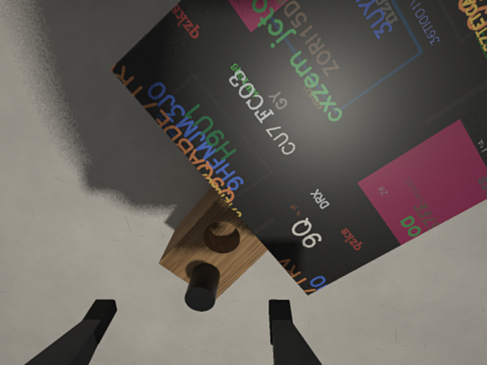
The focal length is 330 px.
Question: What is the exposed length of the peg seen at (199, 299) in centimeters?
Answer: 2.3 centimetres

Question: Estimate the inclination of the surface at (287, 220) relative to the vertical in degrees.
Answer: 90 degrees

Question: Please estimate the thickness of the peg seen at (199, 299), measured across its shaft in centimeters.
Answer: 1.9 centimetres

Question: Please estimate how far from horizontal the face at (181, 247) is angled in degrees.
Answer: 0 degrees

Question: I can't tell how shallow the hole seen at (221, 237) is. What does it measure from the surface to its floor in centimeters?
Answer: 1.8 centimetres

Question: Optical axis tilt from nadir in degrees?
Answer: 23 degrees

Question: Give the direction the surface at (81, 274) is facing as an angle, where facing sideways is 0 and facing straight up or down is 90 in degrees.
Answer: 90 degrees

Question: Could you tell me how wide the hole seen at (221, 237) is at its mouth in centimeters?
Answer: 2.3 centimetres

